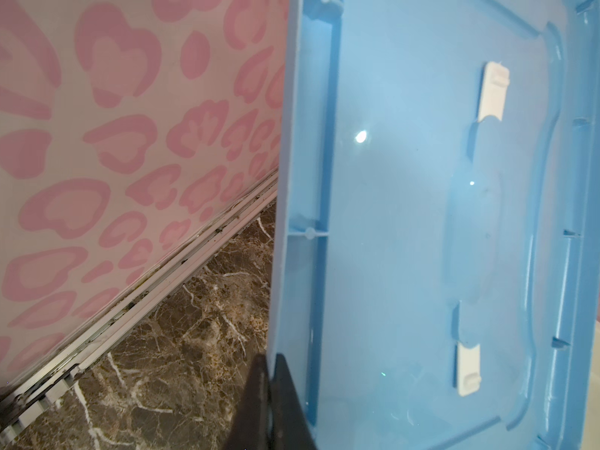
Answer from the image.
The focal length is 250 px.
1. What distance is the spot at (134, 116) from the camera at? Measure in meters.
0.204 meters
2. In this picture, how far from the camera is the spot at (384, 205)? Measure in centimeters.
12.2 centimeters
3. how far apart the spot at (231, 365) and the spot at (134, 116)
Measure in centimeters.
30.4 centimeters
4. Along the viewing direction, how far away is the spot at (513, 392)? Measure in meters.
0.179 meters
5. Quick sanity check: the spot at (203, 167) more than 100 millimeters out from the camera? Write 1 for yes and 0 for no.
1
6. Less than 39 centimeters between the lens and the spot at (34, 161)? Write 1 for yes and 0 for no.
1
